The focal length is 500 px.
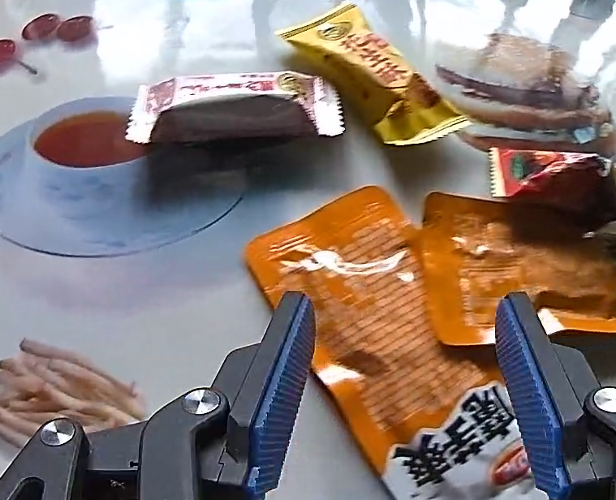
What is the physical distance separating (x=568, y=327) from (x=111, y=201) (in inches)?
6.30

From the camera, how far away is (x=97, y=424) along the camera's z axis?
135 millimetres

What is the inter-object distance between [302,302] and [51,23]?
184mm

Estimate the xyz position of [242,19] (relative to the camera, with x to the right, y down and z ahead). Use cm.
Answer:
(-3.2, -10.1, 20.5)

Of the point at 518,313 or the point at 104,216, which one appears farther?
the point at 104,216

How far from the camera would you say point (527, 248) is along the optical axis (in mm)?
161

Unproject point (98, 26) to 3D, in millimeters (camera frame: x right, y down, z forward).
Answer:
(-100, -96, 197)

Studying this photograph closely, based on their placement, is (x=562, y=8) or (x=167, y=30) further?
(x=562, y=8)

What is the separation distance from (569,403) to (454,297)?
79 mm

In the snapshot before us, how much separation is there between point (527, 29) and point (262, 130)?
15.9 centimetres

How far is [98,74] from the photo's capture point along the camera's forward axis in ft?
0.609

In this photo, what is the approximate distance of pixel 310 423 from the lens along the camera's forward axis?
14.1cm

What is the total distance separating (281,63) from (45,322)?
0.135m

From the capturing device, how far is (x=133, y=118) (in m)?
0.162

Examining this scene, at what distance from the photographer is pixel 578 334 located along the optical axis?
0.492 ft

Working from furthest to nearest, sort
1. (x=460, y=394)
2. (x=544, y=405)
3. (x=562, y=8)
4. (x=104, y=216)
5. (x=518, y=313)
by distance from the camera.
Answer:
(x=562, y=8), (x=104, y=216), (x=460, y=394), (x=518, y=313), (x=544, y=405)

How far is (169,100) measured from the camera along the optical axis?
0.161 m

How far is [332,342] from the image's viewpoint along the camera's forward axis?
14.7 cm

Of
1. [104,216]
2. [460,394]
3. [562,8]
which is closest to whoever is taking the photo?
[460,394]

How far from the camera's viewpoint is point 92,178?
16.6cm

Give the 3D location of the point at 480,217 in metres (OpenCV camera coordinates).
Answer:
(0.059, -0.010, 0.165)

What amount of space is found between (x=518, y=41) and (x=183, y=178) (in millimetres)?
176
